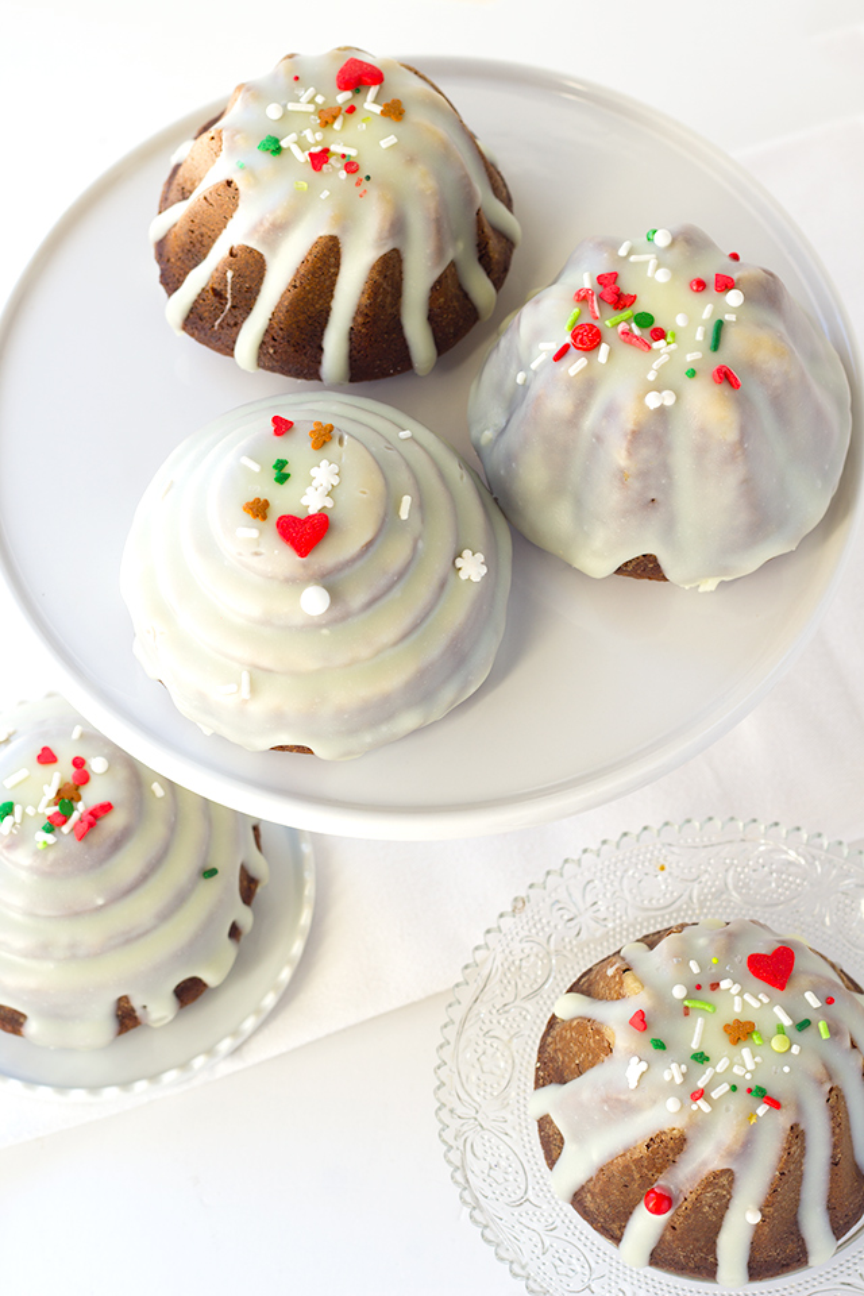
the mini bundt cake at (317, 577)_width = 9.0 centimeters
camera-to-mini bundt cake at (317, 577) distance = 43.9 centimeters
